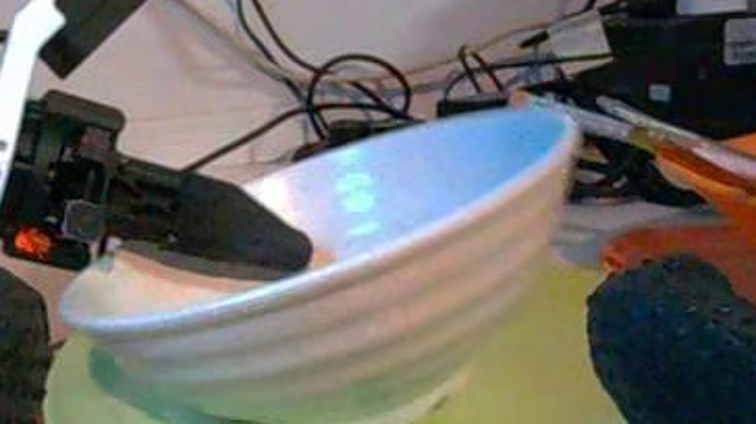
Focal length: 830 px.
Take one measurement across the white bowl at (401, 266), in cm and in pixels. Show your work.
Actual size ≈ 12.5 cm
Opposite edges: (156, 389), (565, 185)
Size in the image = √((565 - 156)² + (389 - 185)²) = 457 px
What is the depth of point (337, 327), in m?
0.201
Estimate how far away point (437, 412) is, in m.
0.267
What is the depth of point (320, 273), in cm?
19.3
